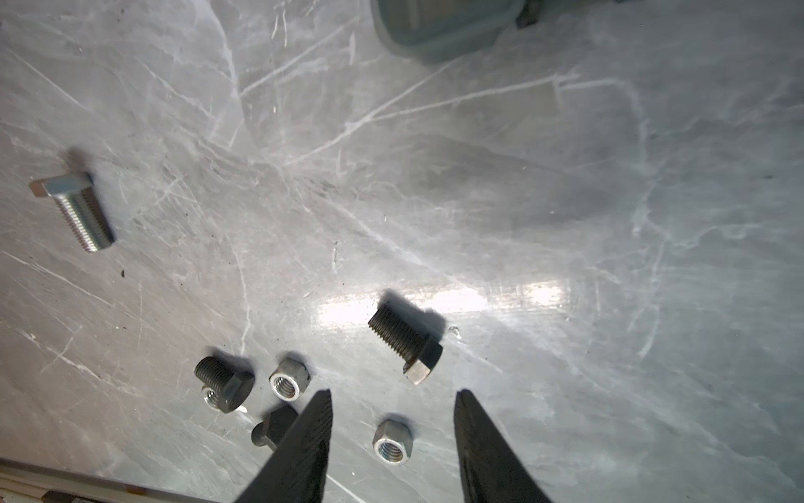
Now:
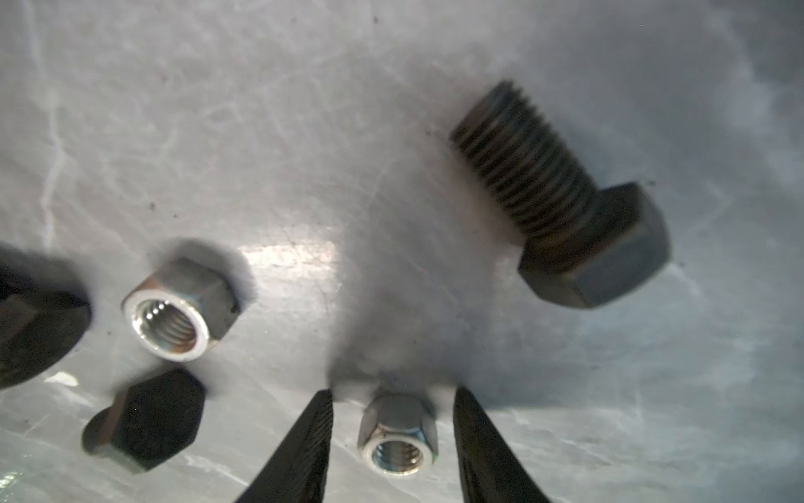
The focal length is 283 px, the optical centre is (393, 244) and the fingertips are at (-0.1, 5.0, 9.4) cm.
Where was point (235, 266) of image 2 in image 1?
[307, 360]
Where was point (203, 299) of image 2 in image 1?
[296, 376]
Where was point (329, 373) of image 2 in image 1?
[350, 408]
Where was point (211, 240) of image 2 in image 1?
[298, 351]
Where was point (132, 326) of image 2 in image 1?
[272, 387]
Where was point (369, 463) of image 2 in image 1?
[377, 455]
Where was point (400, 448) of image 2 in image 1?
[391, 447]
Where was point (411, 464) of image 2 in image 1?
[398, 458]
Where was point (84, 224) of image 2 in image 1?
[255, 346]
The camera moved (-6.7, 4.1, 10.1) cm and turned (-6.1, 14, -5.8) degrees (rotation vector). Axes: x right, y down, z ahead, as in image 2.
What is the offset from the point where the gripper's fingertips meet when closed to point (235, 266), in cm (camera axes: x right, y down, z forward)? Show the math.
Match in image 1: (307, 360)
Lens distortion: small, but non-square pixels can throw off triangulation
Depth ≈ 8.1 cm
Right of the camera = (x − centre x) × depth / focal length = (235 − 393) × 8.1 / 283 = -4.5 cm
Down from the camera = (y − centre y) × depth / focal length = (266 − 244) × 8.1 / 283 = 0.6 cm
From the fingertips = (right, down, depth) − fingertips = (-4.5, 0.6, 8.1) − (-0.1, 5.0, 9.4) = (-4.4, -4.4, -1.3) cm
Between the fingers? no
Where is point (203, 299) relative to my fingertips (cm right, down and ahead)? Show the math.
Match in image 1: (296, 376)
Lens distortion: small, but non-square pixels can throw off triangulation
Depth ≈ 7.5 cm
Right of the camera = (x − centre x) × depth / focal length = (203 − 393) × 7.5 / 283 = -5.0 cm
Down from the camera = (y − centre y) × depth / focal length = (299 − 244) × 7.5 / 283 = 1.5 cm
From the fingertips = (right, down, depth) − fingertips = (-5.0, 1.5, 7.5) − (-0.1, 5.0, 9.4) = (-4.9, -3.5, -1.9) cm
Between the fingers? no
